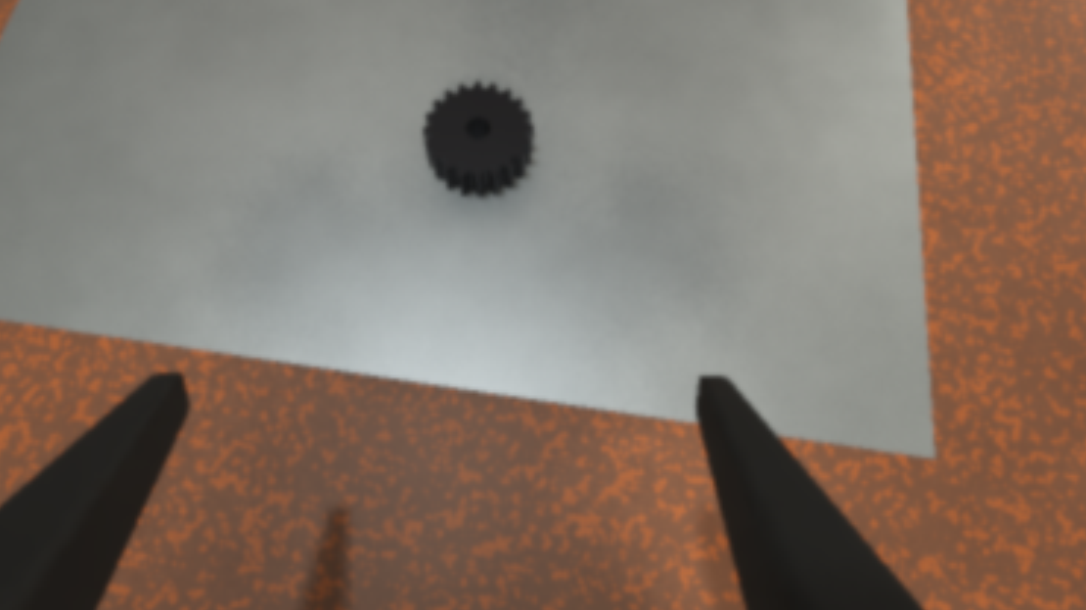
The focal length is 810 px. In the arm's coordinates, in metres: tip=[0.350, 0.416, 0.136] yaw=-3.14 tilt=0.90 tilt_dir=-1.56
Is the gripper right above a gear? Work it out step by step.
Gear: pixel (479, 156)
Spot straight below the gripper: (473, 469)
Error right in the picture ≈ 0.001 m
Error up in the picture ≈ 0.077 m
Picture right, in the arm's axes = (cos(yaw), sin(yaw)) = (cos(-3.14), sin(-3.14)) = (-1.000, -0.002)
Picture up, in the arm's axes = (-sin(yaw), cos(yaw)) = (0.002, -1.000)
Move = error right × picture right + error up × picture up = 0.001 × (-1.000, -0.002) + 0.077 × (0.002, -1.000) = (-0.001, -0.077) m
Target = tip + move = (0.350, 0.416) + (-0.001, -0.077) = (0.349, 0.339) m
Length of the move = √((-0.001)² + (-0.077)²) = 0.077 m
Lined up (within 0.02 m)? 0.077 ≥ 0.02, so no
